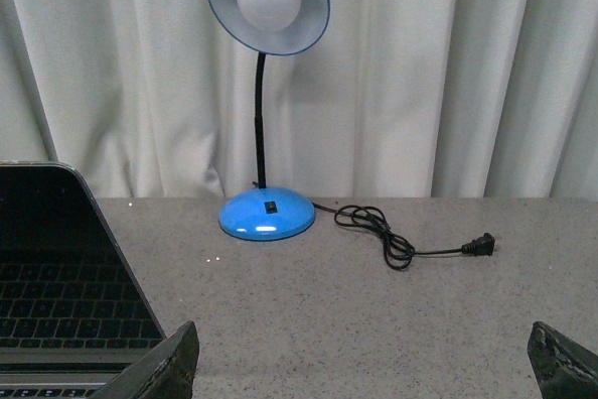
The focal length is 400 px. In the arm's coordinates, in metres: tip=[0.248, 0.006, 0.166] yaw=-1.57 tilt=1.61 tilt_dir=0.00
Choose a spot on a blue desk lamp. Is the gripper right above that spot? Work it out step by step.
Blue desk lamp: at (272, 24)
Spot straight below the gripper: below the image
Offset right in the image ~ -0.056 m
Offset up in the image ~ 0.356 m
Image right, in the arm's axes = (cos(yaw), sin(yaw)) = (cos(-1.57), sin(-1.57)) = (0.001, -1.000)
Image up, in the arm's axes = (-sin(yaw), cos(yaw)) = (1.000, 0.001)
Move = offset right * image right + offset up * image up = -0.056 * (0.001, -1.000) + 0.356 * (1.000, 0.001) = (0.356, 0.056) m
Target = tip + move = (0.248, 0.006) + (0.356, 0.056) = (0.604, 0.062) m
Distance to move = sqrt(0.356**2 + 0.056**2) = 0.360 m
Lined up (within 0.02 m)? 0.360 >= 0.02, so no
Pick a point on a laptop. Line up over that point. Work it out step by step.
Laptop: at (47, 333)
Spot straight below the gripper: below the image
Offset right in the image ~ -0.216 m
Offset up in the image ~ 0.152 m
Image right, in the arm's axes = (cos(yaw), sin(yaw)) = (cos(-1.57), sin(-1.57)) = (0.001, -1.000)
Image up, in the arm's axes = (-sin(yaw), cos(yaw)) = (1.000, 0.001)
Move = offset right * image right + offset up * image up = -0.216 * (0.001, -1.000) + 0.152 * (1.000, 0.001) = (0.152, 0.216) m
Target = tip + move = (0.248, 0.006) + (0.152, 0.216) = (0.400, 0.222) m
Distance to move = sqrt(0.152**2 + 0.216**2) = 0.264 m
Already lined up (within 0.02 m)? 0.264 >= 0.02, so no
